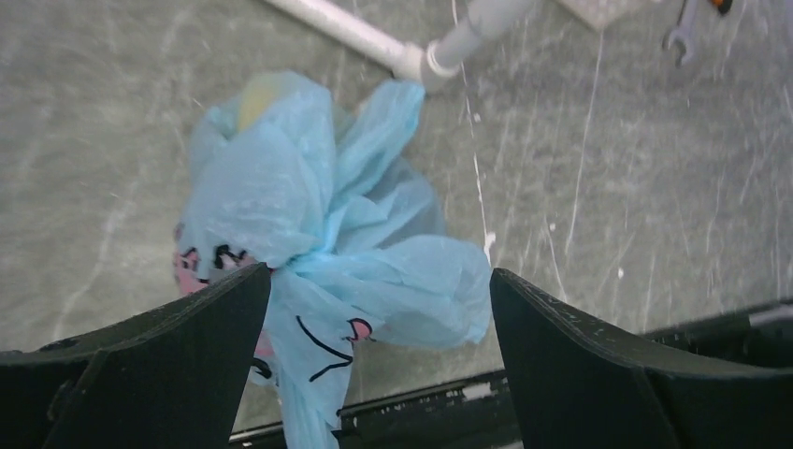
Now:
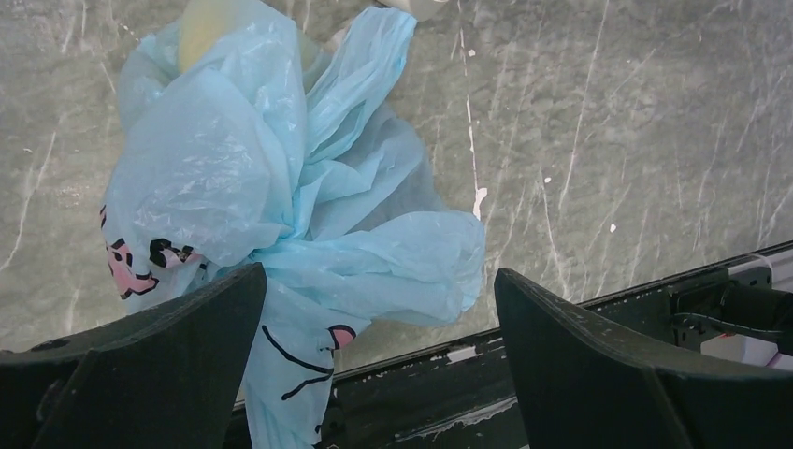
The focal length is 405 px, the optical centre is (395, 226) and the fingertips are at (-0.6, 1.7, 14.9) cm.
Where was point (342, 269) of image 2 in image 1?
[361, 275]
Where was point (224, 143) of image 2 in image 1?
[275, 172]
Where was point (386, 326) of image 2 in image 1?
[404, 358]
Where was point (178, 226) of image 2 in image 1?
[238, 233]
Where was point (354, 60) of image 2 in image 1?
[375, 119]
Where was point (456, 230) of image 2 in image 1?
[459, 251]
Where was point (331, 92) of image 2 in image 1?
[356, 143]
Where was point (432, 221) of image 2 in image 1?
[437, 243]
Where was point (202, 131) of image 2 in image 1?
[259, 163]
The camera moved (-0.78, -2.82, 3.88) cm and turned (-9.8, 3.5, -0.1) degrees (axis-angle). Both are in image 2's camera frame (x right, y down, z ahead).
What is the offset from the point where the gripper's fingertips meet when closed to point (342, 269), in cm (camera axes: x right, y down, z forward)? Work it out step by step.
Match in image 1: (361, 275)
Lens distortion: small
Without the rotation = (361, 275) rotated by (9.8, -3.5, 0.1) degrees = (336, 205)
Parallax in y = 205 - 269 = -64 px
Pixels from centre = 205 - 226 = -21 px
Depth = (focal length · move down - pixels from centre · move ahead) / parallax = (405 · (-2.82) - (-21) · 3.88) / (-64) = (-1142.1 - (-81.48)) / (-64) = -1060.62 / (-64) = 16.6 cm
Right of the camera = (x - centre x) · depth / focal length = (342 - 395) · 16.6 / 405 = -2.2 cm
Down from the camera = (y - centre y) · depth / focal length = (269 - 226) · 16.6 / 405 = 1.8 cm
Offset = (right, down, depth) - fingertips = (-2.2, 1.8, 16.6) - (-0.6, 1.7, 14.9) = (-1.6, 0.1, 1.7) cm
Is that point where the fingertips would close? maybe
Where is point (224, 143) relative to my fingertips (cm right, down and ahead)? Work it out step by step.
Match in image 1: (275, 172)
Lens distortion: small
Without the rotation = (275, 172) rotated by (9.8, -3.5, 0.1) degrees = (242, 97)
Parallax in y = 97 - 143 = -46 px
Pixels from centre = 97 - 226 = -129 px
Depth = (focal length · move down - pixels from centre · move ahead) / parallax = (405 · (-2.82) - (-129) · 3.88) / (-46) = (-1142.1 - (-500.52)) / (-46) = -641.58 / (-46) = 13.9 cm
Right of the camera = (x - centre x) · depth / focal length = (224 - 395) · 13.9 / 405 = -5.9 cm
Down from the camera = (y - centre y) · depth / focal length = (143 - 226) · 13.9 / 405 = -2.8 cm
Offset = (right, down, depth) - fingertips = (-5.9, -2.8, 13.9) - (-0.6, 1.7, 14.9) = (-5.3, -4.5, -1.0) cm
Is that point where the fingertips would close? no
